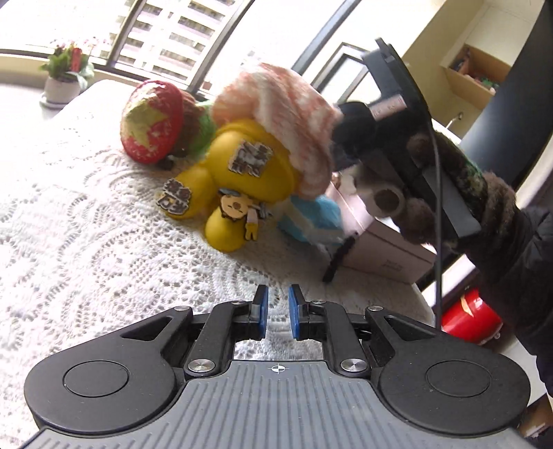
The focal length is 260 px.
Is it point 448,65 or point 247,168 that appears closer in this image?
point 247,168

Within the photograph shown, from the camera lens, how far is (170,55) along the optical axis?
1.428 meters

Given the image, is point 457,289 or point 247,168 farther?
point 457,289

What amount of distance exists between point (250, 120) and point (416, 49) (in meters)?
1.687

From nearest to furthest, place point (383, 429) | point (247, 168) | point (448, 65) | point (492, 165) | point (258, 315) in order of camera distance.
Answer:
point (383, 429), point (258, 315), point (247, 168), point (492, 165), point (448, 65)

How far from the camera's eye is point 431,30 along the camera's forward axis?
107.0 cm

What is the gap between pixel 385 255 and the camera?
30.6cm

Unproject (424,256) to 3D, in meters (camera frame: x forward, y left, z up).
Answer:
(0.337, -0.219, -0.045)

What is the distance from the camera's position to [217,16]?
4.379 feet

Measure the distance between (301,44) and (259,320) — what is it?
7.389ft

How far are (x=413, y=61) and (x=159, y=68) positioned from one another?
1.731 meters

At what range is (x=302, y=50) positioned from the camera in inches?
70.11

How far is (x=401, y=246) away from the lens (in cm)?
30.4

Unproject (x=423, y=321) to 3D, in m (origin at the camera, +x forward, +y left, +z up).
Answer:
(0.313, -0.213, -0.137)

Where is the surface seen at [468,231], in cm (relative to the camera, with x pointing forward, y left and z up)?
(17.4, -16.1, -0.5)

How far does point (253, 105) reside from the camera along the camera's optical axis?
0.528ft

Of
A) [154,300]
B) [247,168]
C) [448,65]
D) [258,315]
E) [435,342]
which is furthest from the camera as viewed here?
[448,65]

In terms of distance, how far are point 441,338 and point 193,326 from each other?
0.275ft

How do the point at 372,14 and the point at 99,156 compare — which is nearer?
the point at 99,156

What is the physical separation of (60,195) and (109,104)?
18.9cm

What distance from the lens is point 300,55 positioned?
1803mm

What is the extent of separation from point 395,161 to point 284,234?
13.0cm

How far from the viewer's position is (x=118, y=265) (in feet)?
0.426
